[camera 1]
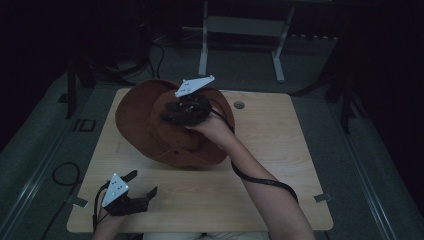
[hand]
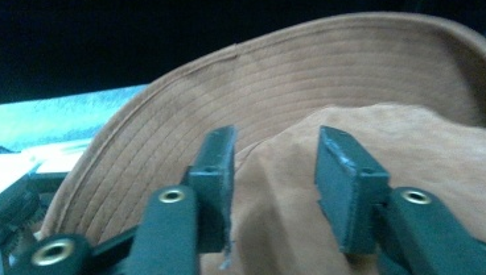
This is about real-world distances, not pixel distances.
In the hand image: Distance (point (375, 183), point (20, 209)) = 27.9 cm.
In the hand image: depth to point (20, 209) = 24.0 cm.
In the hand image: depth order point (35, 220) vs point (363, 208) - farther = Point (35, 220).
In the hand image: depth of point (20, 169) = 22.9 cm.
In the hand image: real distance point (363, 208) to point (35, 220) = 27.8 cm.
